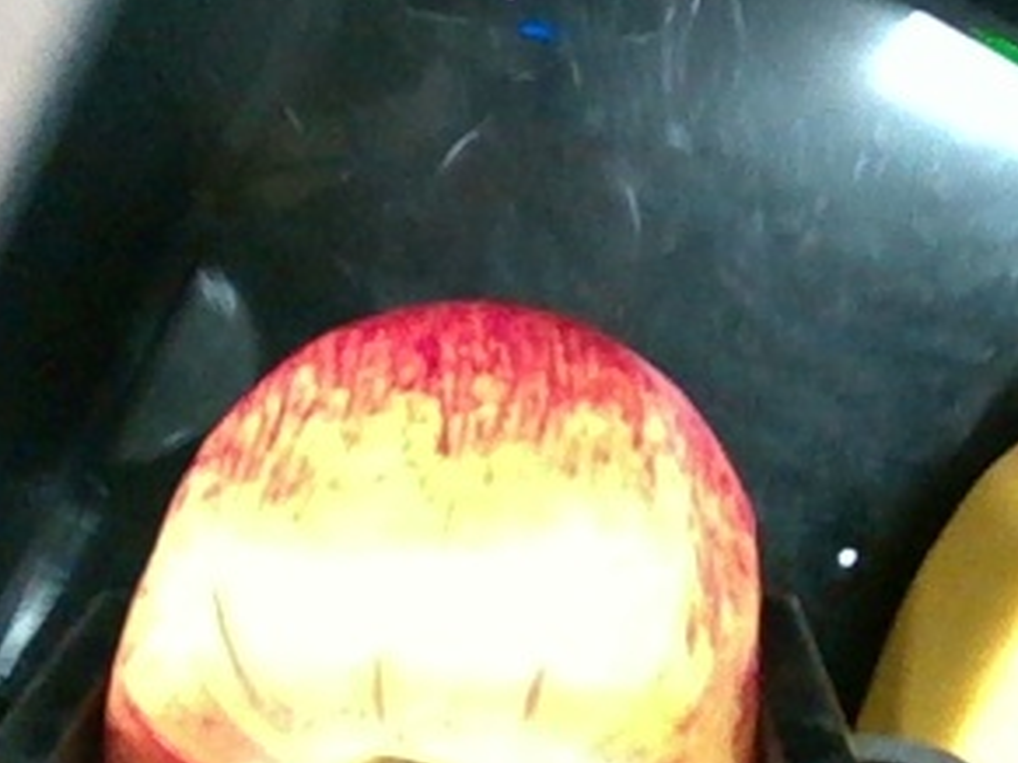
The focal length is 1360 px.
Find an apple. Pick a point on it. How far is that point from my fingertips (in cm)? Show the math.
Where the fingertips would meet: at (443, 702), depth ≈ 16.4 cm
Apple: at (435, 666), depth ≈ 11.8 cm
Ahead = object depth − fingertip depth = 11.8 − 16.4 = -4.6 cm
Right of the fingertips ≈ 0.2 cm
Down from the fingertips ≈ -2.1 cm
Straight-line distance = √(ahead² + right² + down²) = √((-4.6)² + 0.2² + (-2.1)²) = 5.1 cm
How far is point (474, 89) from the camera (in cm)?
26.1
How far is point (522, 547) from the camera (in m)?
0.120
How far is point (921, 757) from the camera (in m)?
0.144
